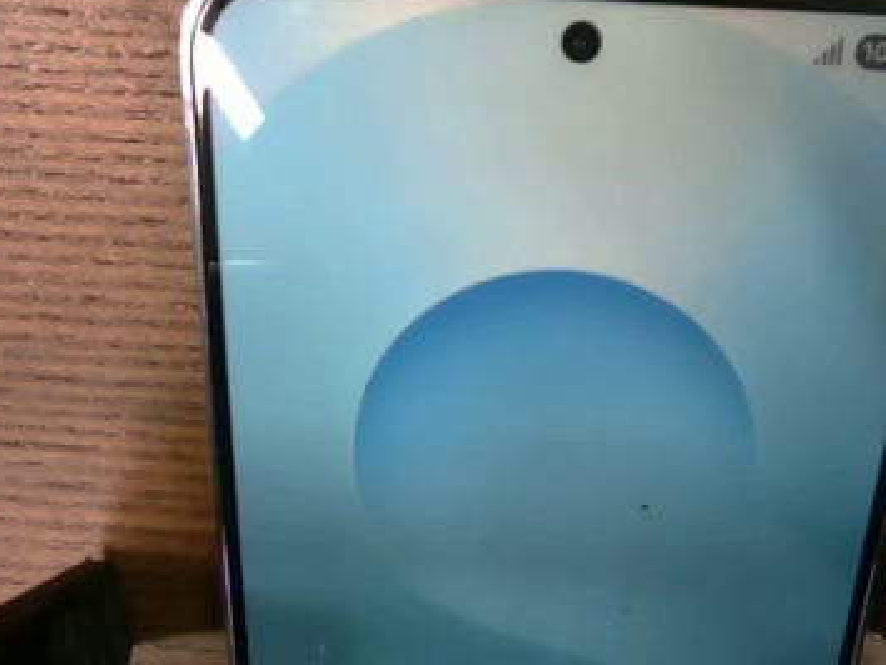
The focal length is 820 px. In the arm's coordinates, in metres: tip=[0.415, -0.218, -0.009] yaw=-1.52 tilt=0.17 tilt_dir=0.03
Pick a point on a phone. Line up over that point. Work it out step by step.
Phone: at (576, 366)
Going straight down, the gripper lands at: (519, 604)
Error right in the picture: about 0.007 m
Error up in the picture: about 0.031 m
Picture right, in the arm's axes = (cos(yaw), sin(yaw)) = (cos(-1.52), sin(-1.52)) = (0.051, -0.999)
Picture up, in the arm's axes = (-sin(yaw), cos(yaw)) = (0.999, 0.051)
Move = error right * picture right + error up * picture up = 0.007 * (0.051, -0.999) + 0.031 * (0.999, 0.051) = (0.031, -0.005) m
Goal = tip + move = (0.415, -0.218) + (0.031, -0.005) = (0.446, -0.223) m
Length of the move = sqrt(0.031^2 + (-0.005)^2) = 0.031 m
Lined up to begin with (within 0.02 m)? 0.031 >= 0.02, so no
